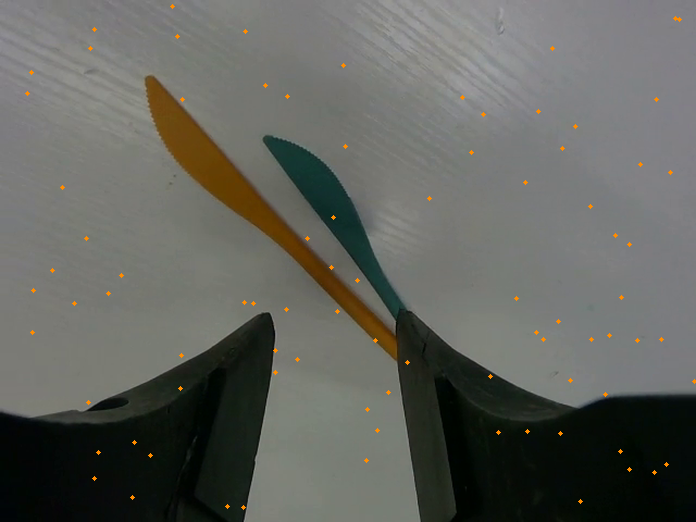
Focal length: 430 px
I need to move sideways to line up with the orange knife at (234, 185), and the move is 1.5in to the left.
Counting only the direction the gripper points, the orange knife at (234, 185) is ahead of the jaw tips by 1.7in.
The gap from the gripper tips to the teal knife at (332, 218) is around 1.7in.
